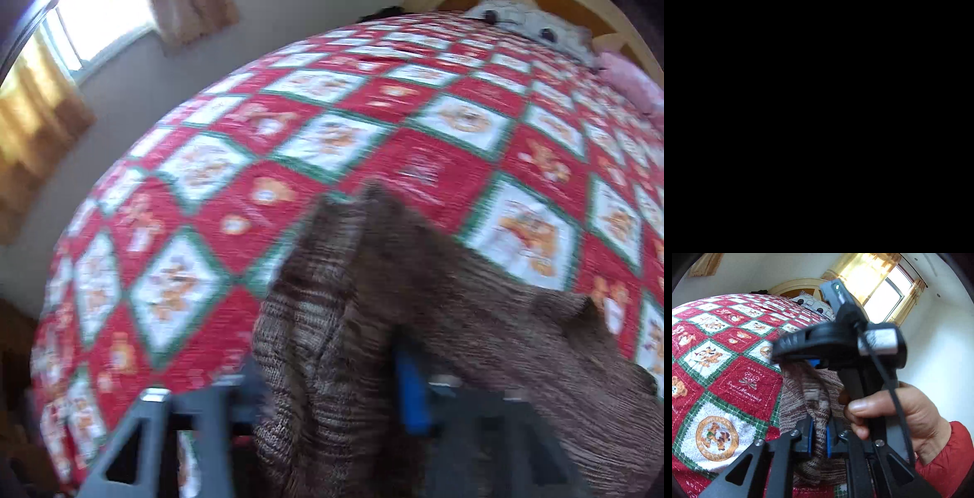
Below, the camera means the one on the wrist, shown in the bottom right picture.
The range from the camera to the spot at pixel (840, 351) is 8.0 cm.
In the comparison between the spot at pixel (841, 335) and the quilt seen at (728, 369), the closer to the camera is the spot at pixel (841, 335).
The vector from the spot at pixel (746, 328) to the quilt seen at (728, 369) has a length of 16.7 cm.
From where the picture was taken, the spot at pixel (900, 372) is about 170.5 cm away.
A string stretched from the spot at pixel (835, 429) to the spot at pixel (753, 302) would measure 65.6 cm.
